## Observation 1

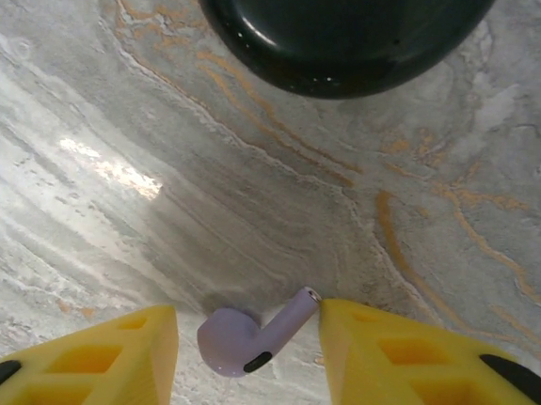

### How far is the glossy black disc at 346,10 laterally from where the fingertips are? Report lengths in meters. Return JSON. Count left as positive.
{"left_m": -0.014}

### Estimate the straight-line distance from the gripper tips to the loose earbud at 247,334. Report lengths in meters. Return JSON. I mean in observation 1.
{"estimate_m": 0.004}

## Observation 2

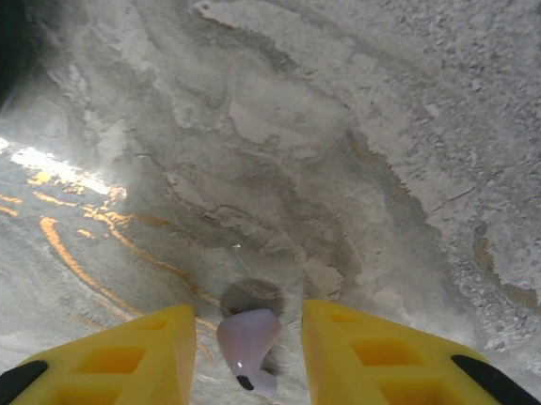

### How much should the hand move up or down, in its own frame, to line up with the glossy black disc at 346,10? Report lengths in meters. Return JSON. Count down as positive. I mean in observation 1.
{"down_m": -0.071}

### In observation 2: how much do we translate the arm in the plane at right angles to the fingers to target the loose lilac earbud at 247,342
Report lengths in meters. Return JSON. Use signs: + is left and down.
{"left_m": 0.000, "down_m": 0.003}

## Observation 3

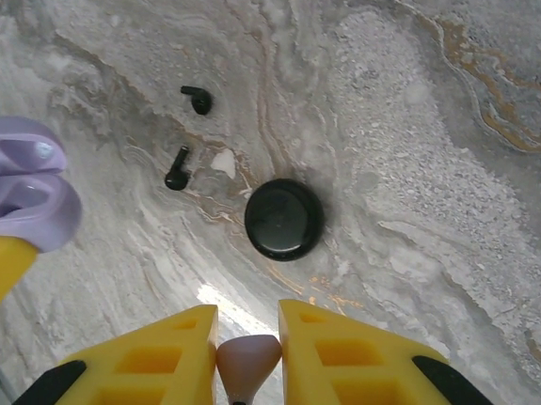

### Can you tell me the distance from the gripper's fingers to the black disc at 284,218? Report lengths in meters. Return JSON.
{"estimate_m": 0.121}

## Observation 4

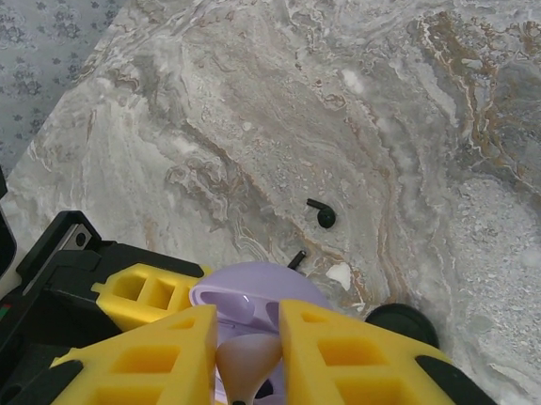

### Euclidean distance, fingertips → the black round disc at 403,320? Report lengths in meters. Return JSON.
{"estimate_m": 0.195}

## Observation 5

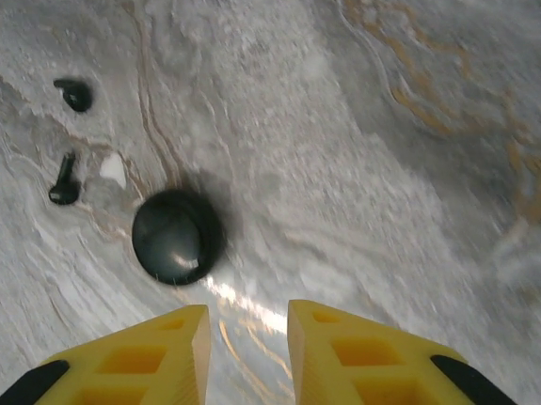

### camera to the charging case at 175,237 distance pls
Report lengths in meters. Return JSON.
{"estimate_m": 0.172}

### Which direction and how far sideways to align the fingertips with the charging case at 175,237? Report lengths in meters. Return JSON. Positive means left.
{"left_m": 0.033}

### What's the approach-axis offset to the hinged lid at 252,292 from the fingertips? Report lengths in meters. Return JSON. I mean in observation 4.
{"estimate_m": 0.020}

